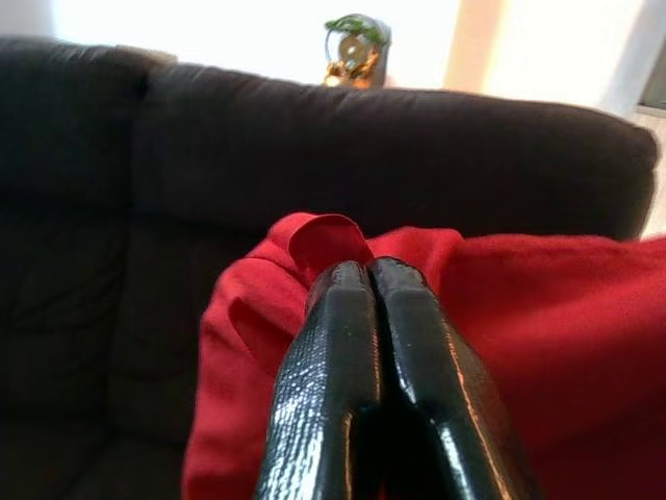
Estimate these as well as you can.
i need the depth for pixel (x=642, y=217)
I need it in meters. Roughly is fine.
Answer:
0.53
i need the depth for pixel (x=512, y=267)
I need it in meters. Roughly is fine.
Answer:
0.11
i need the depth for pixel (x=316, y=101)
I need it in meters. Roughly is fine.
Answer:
0.53
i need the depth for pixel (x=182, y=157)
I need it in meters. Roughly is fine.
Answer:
0.54
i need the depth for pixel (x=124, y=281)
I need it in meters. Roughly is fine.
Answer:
0.58
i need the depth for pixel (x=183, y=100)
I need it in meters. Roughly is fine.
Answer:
0.54
